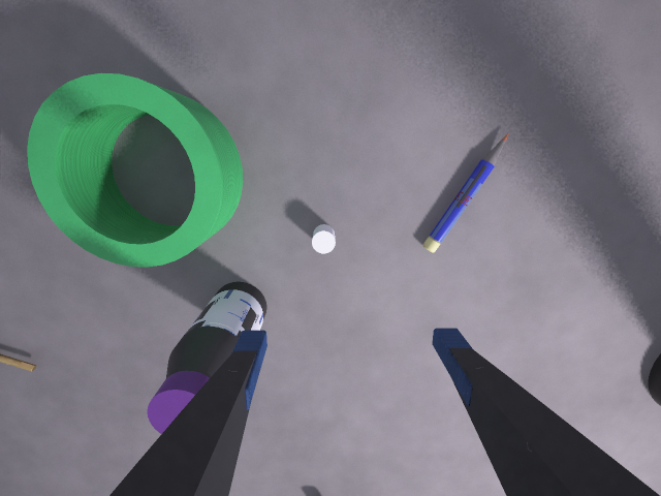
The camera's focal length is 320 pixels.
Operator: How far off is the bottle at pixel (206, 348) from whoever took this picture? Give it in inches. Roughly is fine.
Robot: about 7in
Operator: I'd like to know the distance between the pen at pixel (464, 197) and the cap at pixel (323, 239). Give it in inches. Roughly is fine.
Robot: about 4in
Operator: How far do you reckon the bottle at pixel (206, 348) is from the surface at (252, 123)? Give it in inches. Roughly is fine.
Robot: about 6in
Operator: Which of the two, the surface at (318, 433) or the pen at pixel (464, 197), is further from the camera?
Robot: the surface at (318, 433)
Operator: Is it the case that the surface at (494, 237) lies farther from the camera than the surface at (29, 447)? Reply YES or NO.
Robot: NO
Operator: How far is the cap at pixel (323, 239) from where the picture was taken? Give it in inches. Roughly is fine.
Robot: about 9in
